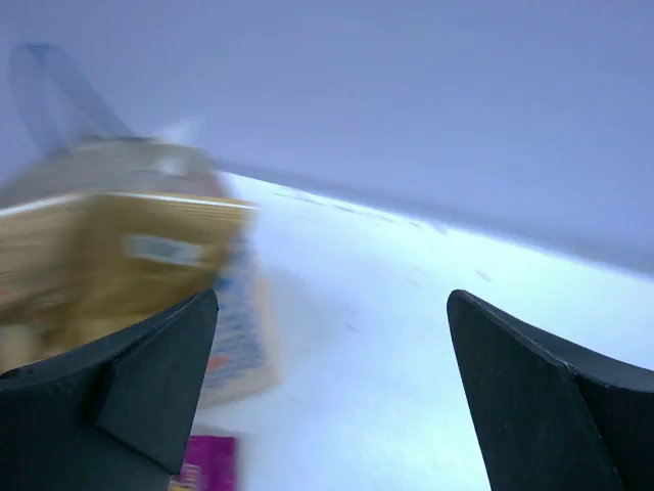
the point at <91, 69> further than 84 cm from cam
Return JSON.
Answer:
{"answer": false}
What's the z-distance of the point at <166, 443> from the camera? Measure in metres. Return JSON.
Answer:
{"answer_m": 0.105}
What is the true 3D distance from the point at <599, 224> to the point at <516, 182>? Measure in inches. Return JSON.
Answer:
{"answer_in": 5.9}
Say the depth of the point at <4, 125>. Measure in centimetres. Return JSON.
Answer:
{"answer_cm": 65.1}
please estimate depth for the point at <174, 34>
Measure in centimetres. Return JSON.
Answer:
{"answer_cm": 48.8}
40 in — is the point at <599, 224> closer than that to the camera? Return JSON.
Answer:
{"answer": true}
